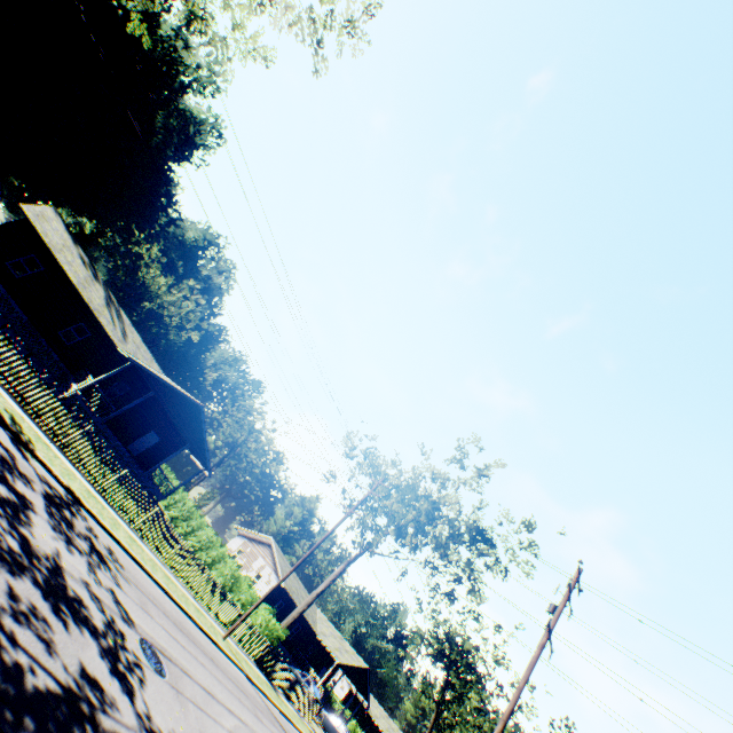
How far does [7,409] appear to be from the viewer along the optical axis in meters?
11.2

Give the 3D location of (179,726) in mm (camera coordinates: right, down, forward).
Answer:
(-3932, 7563, 7695)

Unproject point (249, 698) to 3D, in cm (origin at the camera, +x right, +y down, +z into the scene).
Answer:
(-490, 1384, 1530)

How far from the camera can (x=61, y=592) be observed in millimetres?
6977

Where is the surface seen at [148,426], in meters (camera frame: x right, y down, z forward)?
(-18.19, 5.01, 30.56)

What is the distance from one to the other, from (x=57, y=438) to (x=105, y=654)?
34.2ft

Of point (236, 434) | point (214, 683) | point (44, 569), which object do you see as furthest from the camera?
point (236, 434)

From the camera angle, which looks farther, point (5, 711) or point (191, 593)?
point (191, 593)

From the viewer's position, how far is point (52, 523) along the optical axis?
8789mm

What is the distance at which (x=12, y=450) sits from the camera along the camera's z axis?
9672mm

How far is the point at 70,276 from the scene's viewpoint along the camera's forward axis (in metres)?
24.6

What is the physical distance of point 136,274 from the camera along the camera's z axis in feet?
183

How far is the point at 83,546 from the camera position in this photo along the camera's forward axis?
963cm

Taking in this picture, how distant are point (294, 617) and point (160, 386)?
19.2 meters

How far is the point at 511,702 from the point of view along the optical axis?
470 inches

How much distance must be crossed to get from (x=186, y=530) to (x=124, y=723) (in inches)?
1190

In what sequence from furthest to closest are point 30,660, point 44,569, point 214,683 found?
point 214,683 > point 44,569 > point 30,660

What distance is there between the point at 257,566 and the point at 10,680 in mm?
42299

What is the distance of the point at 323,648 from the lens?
150 ft

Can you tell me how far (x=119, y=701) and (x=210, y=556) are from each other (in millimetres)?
27766

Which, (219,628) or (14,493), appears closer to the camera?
(14,493)

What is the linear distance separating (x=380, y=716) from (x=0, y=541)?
80051mm

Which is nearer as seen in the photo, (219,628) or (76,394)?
(219,628)
